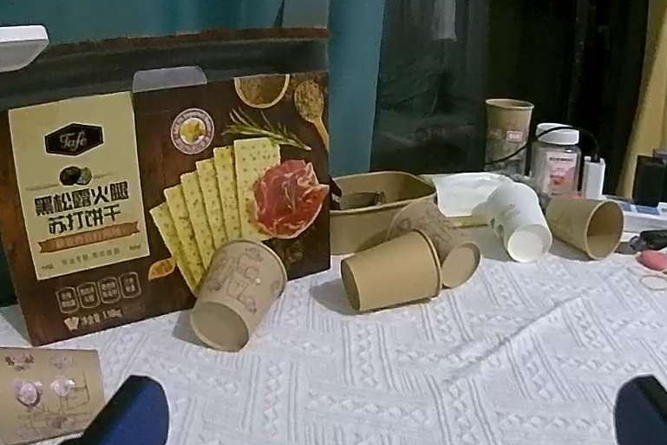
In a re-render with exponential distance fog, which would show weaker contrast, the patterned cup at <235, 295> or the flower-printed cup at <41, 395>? The patterned cup.
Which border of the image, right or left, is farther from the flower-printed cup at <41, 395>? Right.
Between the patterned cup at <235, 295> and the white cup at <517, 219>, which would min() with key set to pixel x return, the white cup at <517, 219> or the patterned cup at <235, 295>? The patterned cup.
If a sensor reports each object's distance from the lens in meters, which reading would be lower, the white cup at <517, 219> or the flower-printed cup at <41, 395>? The flower-printed cup.
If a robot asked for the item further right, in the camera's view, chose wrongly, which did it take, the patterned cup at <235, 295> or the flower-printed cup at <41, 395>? The flower-printed cup.
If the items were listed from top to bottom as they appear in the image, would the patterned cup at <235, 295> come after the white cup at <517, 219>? Yes.
